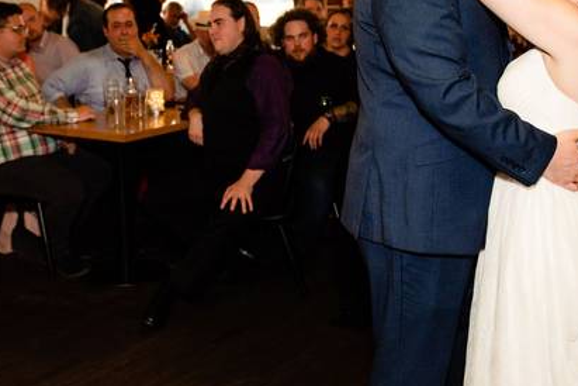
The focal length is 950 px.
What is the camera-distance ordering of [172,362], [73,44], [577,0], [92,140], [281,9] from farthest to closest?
[281,9], [73,44], [92,140], [172,362], [577,0]

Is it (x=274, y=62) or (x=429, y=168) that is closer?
(x=429, y=168)

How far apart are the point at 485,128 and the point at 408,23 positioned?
0.28 metres

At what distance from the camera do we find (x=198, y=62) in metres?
5.73

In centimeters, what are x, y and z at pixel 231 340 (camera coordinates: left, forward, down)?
(23, 375, 57)

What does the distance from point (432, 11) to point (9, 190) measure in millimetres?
2922

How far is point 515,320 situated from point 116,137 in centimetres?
244

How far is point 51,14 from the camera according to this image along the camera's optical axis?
710 cm

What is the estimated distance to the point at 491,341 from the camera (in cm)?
216

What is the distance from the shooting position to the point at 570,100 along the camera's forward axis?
211 cm

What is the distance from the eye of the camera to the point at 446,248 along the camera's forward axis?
7.09 ft

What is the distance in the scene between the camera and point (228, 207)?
4018 millimetres

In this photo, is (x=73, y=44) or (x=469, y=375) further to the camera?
(x=73, y=44)

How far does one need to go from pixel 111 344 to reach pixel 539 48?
2.22 meters

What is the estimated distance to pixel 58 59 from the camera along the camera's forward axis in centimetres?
615

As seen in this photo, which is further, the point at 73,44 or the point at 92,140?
the point at 73,44

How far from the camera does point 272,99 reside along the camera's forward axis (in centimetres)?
401

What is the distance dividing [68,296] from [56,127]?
2.57ft

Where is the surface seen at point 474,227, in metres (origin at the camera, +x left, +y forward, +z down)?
(-0.42, 2.19, 0.08)

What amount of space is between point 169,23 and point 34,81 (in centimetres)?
398

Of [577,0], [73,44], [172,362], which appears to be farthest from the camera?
[73,44]

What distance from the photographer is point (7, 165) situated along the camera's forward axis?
4.44 metres

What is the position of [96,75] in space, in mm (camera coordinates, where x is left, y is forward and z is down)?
(1023, 5023, -624)
